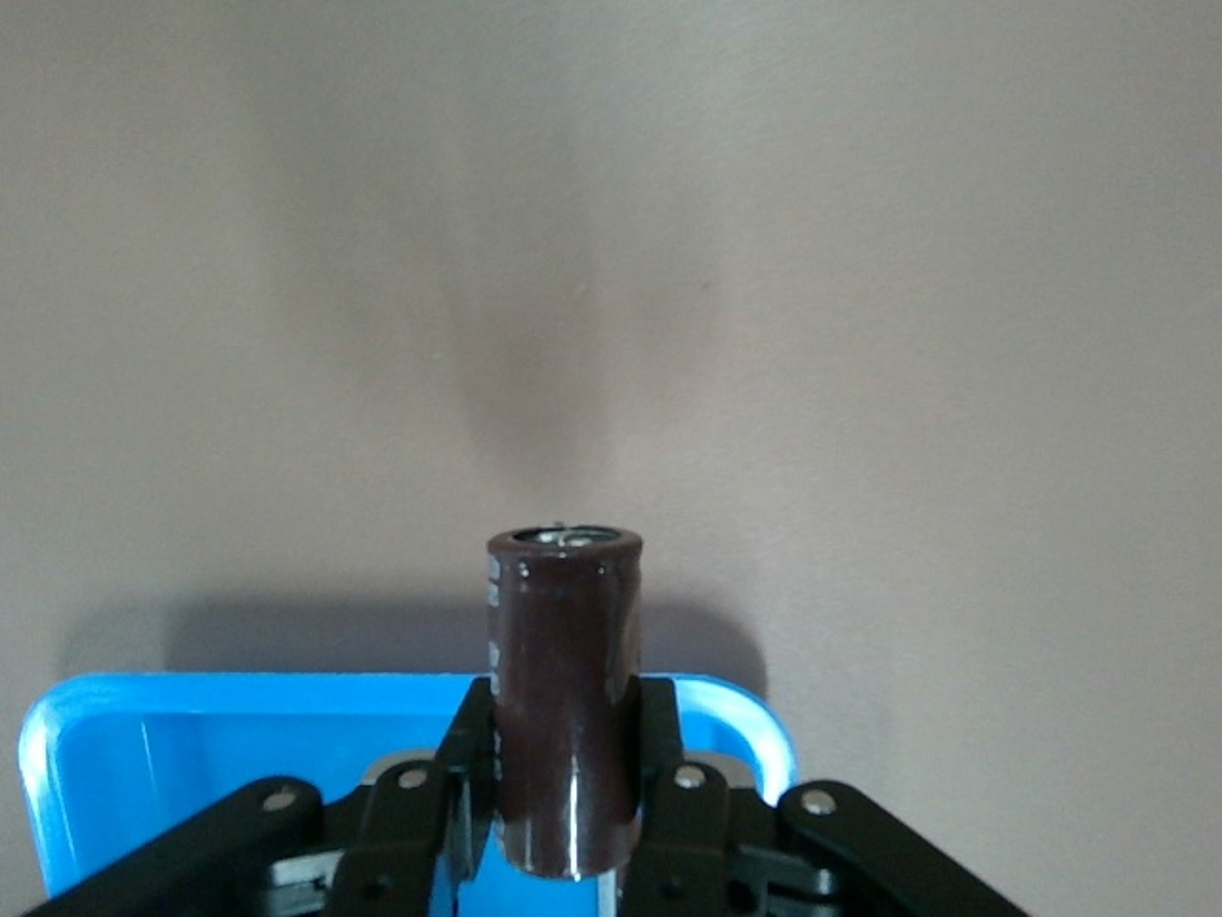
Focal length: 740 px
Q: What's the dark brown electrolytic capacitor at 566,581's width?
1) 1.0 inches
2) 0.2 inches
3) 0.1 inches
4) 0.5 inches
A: 1)
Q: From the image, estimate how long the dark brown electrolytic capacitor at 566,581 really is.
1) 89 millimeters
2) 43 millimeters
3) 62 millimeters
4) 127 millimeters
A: 3)
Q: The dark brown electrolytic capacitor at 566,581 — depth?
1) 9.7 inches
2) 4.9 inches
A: 2)
